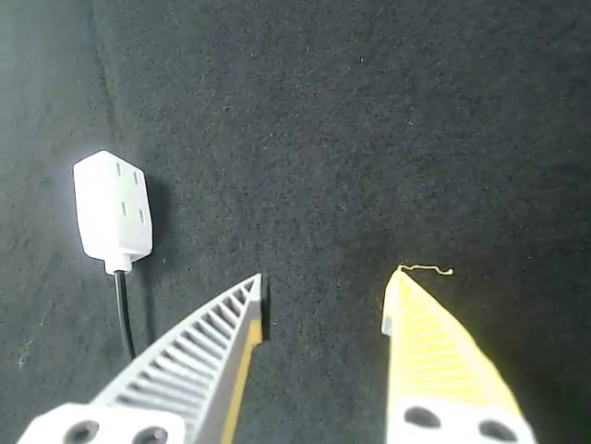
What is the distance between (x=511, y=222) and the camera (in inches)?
5.98

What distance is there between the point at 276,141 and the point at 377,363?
4.28 inches

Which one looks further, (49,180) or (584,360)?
(49,180)

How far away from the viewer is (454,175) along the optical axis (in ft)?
0.541

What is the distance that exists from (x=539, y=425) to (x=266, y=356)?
9.7 cm

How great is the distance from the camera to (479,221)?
0.512 feet

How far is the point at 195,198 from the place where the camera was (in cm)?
21.0

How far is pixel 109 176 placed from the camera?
20.0cm

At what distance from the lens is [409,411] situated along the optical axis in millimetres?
76

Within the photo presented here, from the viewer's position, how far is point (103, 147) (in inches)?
9.74

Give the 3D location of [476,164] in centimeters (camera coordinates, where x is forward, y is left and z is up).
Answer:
(16.3, -7.4, 2.0)

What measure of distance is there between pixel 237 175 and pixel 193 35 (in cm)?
10.2

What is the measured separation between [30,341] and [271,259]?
143 millimetres

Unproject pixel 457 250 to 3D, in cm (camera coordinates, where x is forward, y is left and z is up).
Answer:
(15.6, -6.3, -1.2)

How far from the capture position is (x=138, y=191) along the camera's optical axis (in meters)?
0.212

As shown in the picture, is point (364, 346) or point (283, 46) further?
point (283, 46)

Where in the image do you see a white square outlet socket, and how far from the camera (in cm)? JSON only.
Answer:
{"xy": [114, 208], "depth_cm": 19.4}

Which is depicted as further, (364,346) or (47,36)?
(47,36)
